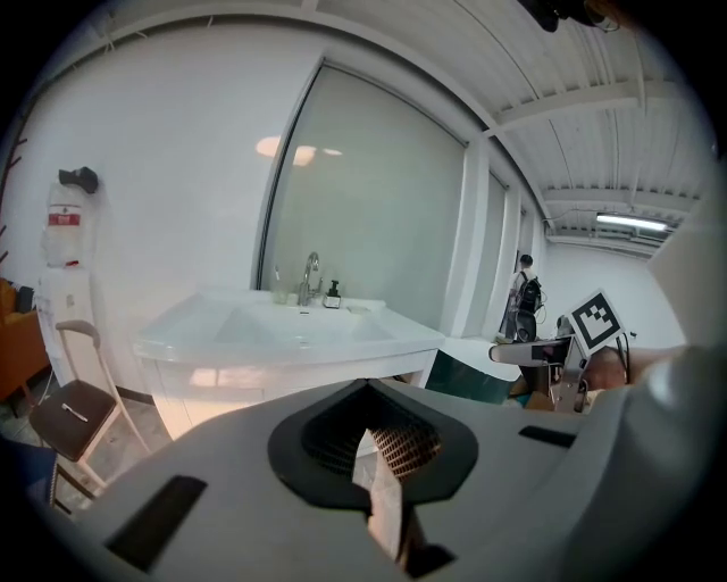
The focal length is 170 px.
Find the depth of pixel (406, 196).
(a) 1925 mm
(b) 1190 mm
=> (b) 1190 mm
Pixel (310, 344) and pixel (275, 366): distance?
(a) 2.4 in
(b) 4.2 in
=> (b) 4.2 in
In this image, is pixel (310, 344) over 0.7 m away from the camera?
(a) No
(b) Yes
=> (a) No
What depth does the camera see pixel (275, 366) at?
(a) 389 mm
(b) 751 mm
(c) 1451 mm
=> (a) 389 mm
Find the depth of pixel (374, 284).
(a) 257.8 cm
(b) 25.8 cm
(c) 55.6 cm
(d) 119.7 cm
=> (d) 119.7 cm
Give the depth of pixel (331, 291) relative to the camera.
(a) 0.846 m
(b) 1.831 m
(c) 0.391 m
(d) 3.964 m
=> (a) 0.846 m
